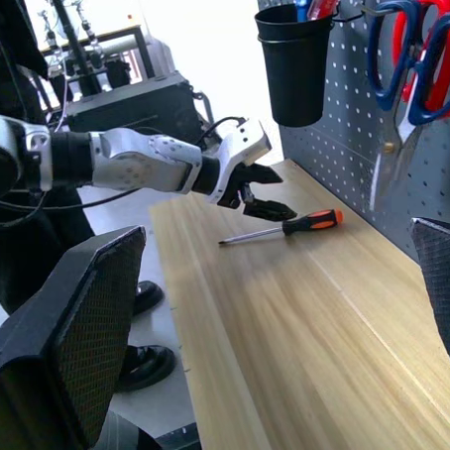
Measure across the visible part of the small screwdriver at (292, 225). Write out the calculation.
Physical size ≈ 17.6 cm
Edge pixels: (223, 240), (342, 216)
Size in pixels = √((342 - 223)² + (240 - 216)²) = 121 px
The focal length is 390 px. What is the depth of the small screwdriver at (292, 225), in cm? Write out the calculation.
Depth = focal length × physical size / size in pixels = 390 × 17.6 / 121 = 56.7 cm
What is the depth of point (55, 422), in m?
0.065
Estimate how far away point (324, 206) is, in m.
0.602
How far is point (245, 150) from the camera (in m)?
0.449
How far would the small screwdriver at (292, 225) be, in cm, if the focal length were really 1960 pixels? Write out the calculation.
Depth = focal length × physical size / size in pixels = 1960 × 17.6 / 121 = 285.1 cm
